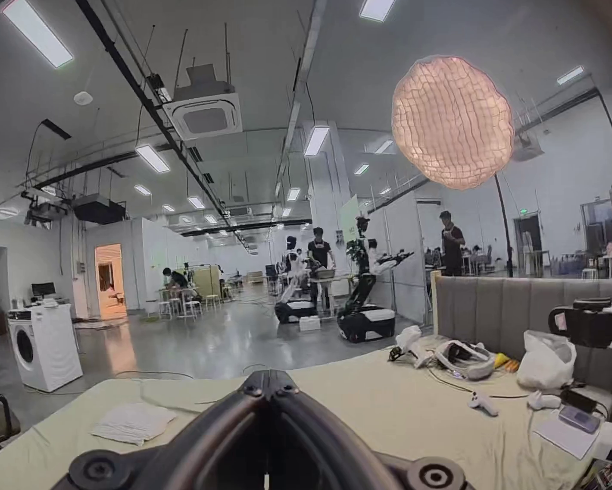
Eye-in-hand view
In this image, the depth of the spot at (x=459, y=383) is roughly 724 millimetres.
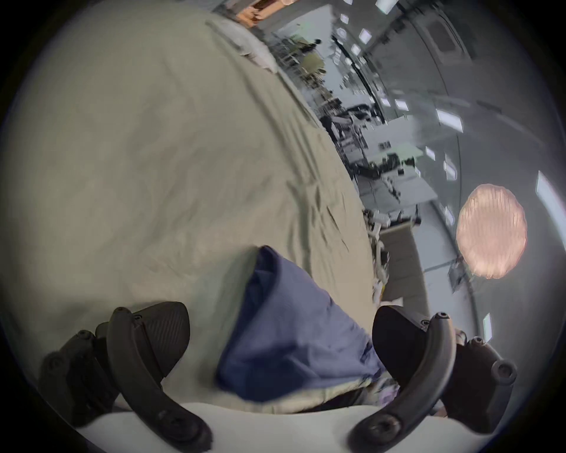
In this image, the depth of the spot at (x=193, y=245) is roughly 109 millimetres.
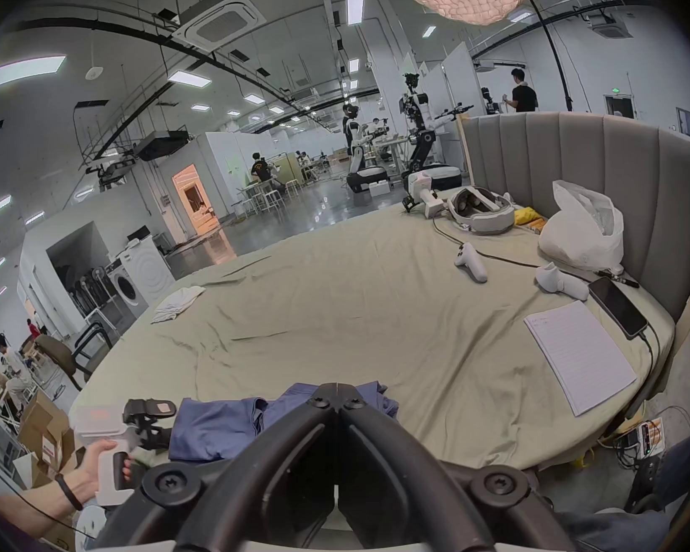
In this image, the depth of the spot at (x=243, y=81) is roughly 5543 millimetres.
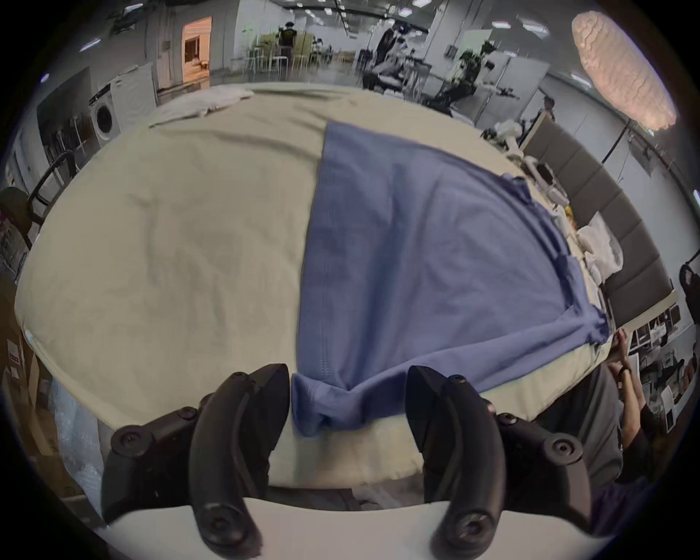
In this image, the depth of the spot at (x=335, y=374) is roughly 137 millimetres.
